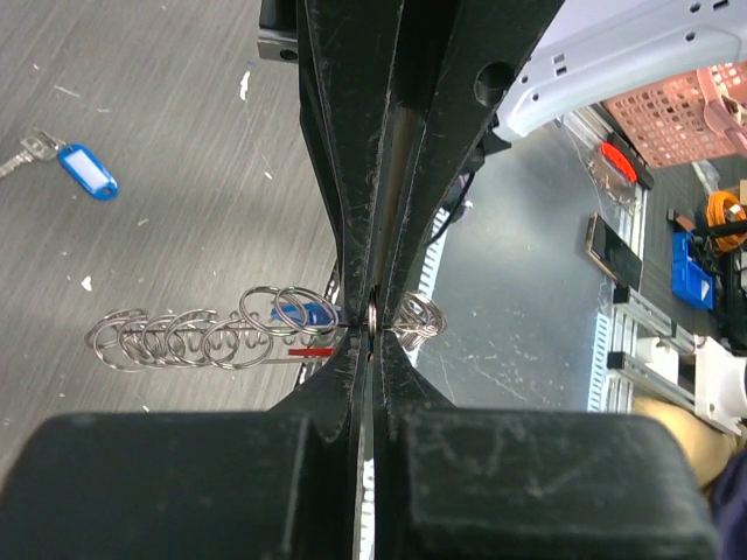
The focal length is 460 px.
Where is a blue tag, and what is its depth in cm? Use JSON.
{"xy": [76, 158], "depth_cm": 35.1}
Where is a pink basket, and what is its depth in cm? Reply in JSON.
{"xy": [681, 119], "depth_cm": 80.4}
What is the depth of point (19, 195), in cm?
33.1
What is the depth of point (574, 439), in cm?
3.3
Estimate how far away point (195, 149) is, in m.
0.410
